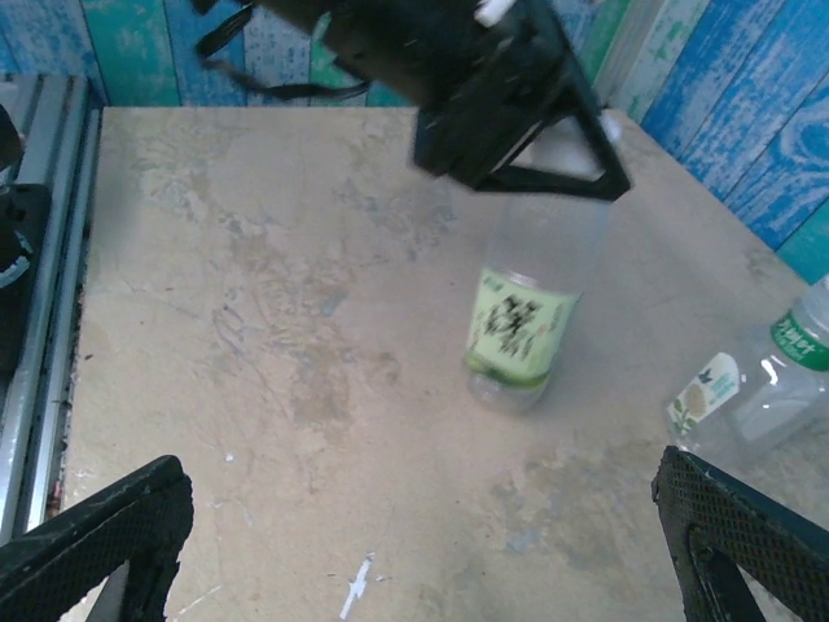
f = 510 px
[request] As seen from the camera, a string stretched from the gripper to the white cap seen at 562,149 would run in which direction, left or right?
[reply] right
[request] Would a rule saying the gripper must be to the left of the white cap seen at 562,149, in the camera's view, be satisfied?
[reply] yes
